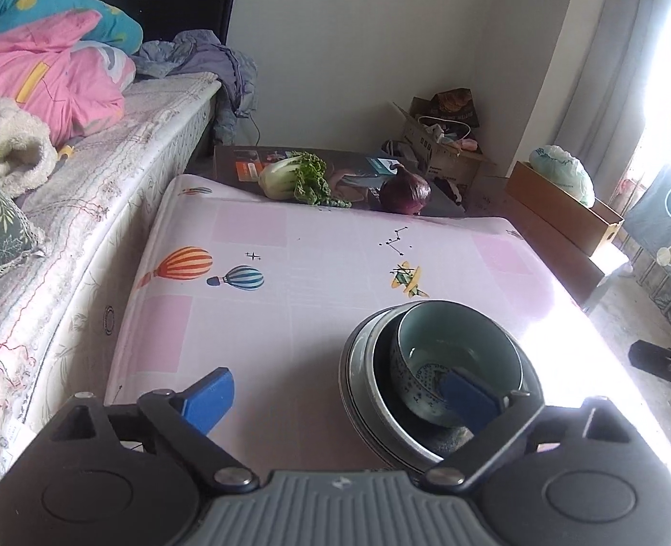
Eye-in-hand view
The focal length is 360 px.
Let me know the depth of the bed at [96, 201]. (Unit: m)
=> Roughly 0.382 m.
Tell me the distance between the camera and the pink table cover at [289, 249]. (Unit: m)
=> Roughly 0.452 m.
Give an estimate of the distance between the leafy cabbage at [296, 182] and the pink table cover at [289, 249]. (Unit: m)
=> Roughly 0.200 m.
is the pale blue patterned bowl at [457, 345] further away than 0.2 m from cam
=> Yes.
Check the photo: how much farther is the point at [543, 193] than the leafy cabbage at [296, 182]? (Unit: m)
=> Roughly 0.377 m.
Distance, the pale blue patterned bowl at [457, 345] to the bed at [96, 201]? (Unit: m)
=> Roughly 0.454 m.
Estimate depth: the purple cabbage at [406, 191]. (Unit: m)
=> Roughly 0.661 m.
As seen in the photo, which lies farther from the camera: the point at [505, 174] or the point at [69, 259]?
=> The point at [505, 174].
